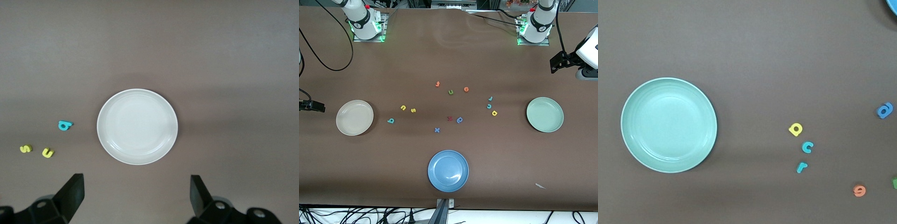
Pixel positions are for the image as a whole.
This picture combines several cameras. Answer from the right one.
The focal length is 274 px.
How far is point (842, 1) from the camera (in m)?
0.537
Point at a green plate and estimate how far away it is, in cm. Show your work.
Location: (668, 126)
Endpoints: (620, 125), (717, 125)
Size in pixels = 717 − 620 = 97 px
Actual size ≈ 19.9 cm
Distance = focal length × actual size / size in pixels = 274 × 19.9 / 97 = 56.2 cm
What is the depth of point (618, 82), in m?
0.567
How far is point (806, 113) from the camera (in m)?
0.581
